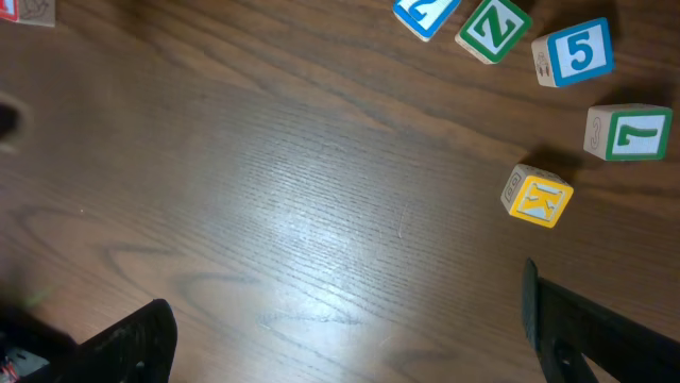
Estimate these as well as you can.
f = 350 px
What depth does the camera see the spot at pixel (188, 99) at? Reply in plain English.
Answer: That's 29.2 cm.
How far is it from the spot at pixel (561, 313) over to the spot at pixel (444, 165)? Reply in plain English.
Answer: It's about 19.3 cm.
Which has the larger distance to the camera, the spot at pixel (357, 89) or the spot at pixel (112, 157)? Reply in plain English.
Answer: the spot at pixel (112, 157)
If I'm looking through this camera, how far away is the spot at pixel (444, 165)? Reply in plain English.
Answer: Roughly 26.2 cm from the viewpoint.
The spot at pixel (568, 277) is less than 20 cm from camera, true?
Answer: No
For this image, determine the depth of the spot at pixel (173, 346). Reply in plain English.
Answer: Its depth is about 9.7 cm.
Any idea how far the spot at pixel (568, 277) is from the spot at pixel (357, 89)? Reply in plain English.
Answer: They're about 22.0 cm apart.
